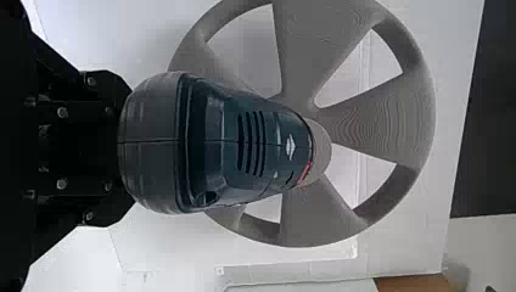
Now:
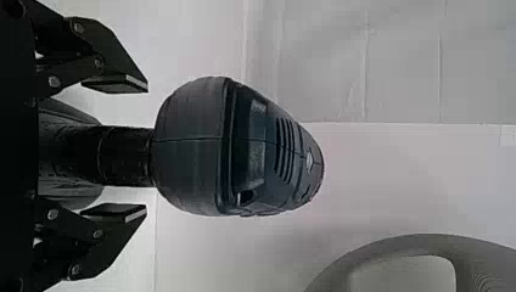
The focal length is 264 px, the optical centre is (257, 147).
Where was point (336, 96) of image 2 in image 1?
out of view
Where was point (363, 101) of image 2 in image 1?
out of view
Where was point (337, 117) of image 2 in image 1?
out of view
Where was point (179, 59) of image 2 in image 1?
out of view
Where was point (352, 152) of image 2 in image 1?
out of view
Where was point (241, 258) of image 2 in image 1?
[134, 63]
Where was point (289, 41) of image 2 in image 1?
out of view
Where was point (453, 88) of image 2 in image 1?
out of view
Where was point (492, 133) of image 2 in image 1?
out of view
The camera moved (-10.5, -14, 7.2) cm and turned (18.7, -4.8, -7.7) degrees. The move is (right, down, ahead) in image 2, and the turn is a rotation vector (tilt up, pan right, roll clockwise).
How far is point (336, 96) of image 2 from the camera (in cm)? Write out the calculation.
Match in image 1: out of view, so can't triangulate
Depth by eye ≈ 86.7 cm
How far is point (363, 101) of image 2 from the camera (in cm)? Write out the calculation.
Match in image 1: out of view, so can't triangulate
Depth by eye ≈ 85.8 cm
